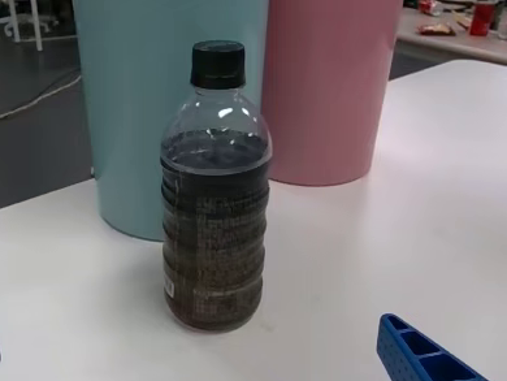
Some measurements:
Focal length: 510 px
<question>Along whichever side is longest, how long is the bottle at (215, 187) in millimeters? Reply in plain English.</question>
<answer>Roughly 185 millimetres.</answer>
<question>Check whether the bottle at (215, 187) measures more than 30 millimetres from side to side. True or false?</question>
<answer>true</answer>
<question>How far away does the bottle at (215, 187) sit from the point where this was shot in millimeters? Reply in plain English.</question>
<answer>I'd say 290 millimetres.</answer>
